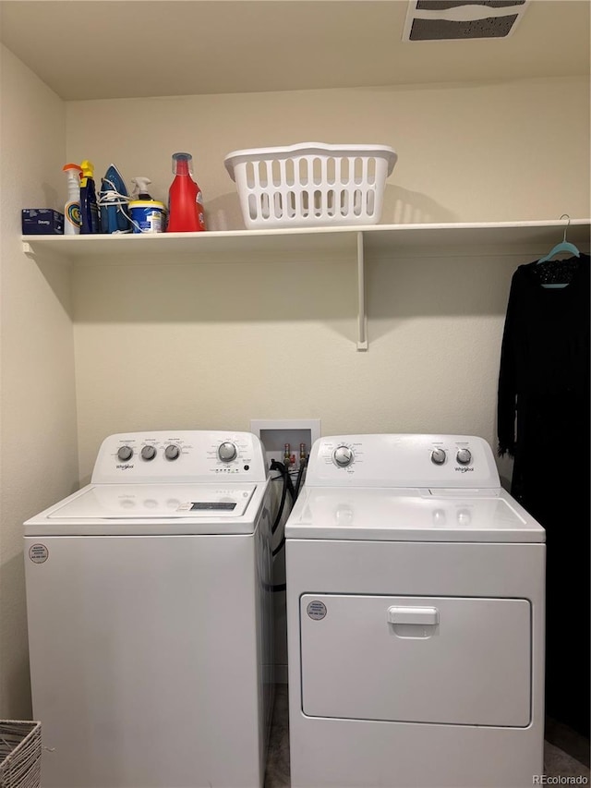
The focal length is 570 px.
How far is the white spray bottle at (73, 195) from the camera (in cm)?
195.4
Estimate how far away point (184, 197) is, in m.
1.96
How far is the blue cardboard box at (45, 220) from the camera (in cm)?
188.7
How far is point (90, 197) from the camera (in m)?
1.96
